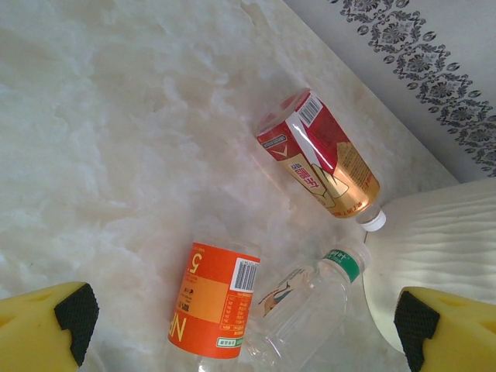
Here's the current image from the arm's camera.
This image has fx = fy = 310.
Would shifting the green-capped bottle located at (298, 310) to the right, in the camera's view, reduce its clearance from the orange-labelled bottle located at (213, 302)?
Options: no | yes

no

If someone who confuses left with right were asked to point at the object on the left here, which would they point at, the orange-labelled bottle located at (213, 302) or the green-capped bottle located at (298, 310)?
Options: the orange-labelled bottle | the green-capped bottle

the green-capped bottle

